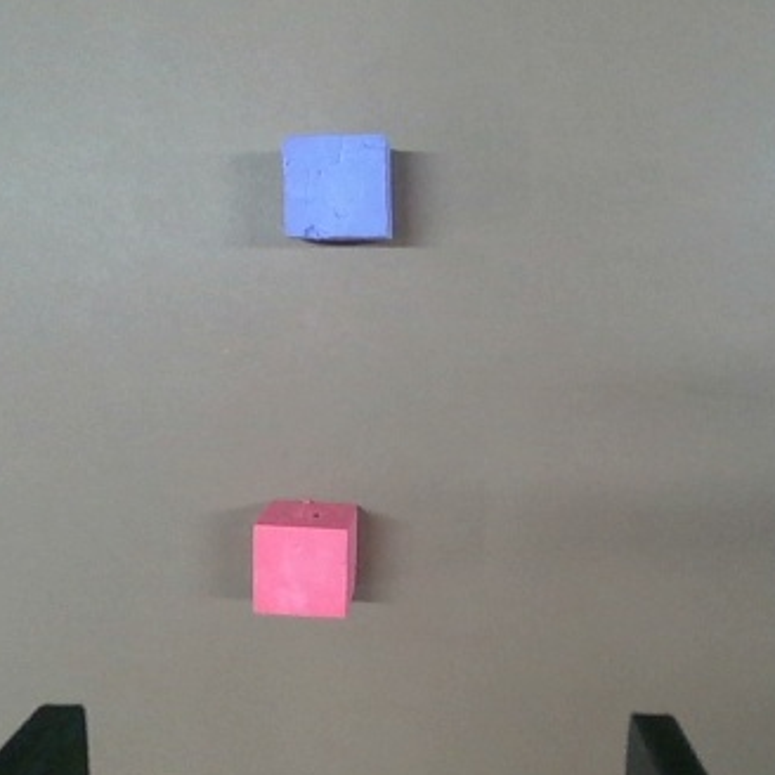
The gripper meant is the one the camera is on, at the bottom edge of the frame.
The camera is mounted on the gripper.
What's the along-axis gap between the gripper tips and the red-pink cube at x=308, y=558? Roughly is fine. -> About 41 cm.
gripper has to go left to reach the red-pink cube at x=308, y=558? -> Yes.
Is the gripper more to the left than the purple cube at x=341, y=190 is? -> No.
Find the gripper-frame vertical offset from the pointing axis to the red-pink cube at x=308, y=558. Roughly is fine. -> 6 cm down.
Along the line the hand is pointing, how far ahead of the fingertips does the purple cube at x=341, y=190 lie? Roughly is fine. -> About 39 cm.
